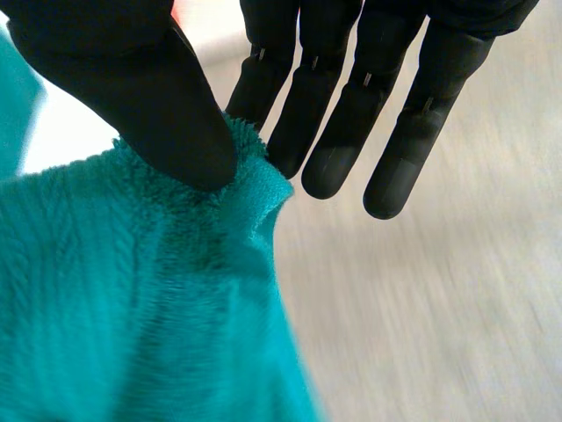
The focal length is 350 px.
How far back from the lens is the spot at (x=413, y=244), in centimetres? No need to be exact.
57 centimetres.
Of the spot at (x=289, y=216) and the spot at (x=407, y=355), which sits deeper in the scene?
The spot at (x=289, y=216).
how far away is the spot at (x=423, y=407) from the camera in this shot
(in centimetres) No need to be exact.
48 centimetres.
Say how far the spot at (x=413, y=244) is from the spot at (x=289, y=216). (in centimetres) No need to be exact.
22 centimetres.
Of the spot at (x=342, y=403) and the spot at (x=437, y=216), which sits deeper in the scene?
The spot at (x=437, y=216).
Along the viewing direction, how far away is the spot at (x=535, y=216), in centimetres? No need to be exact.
54 centimetres.
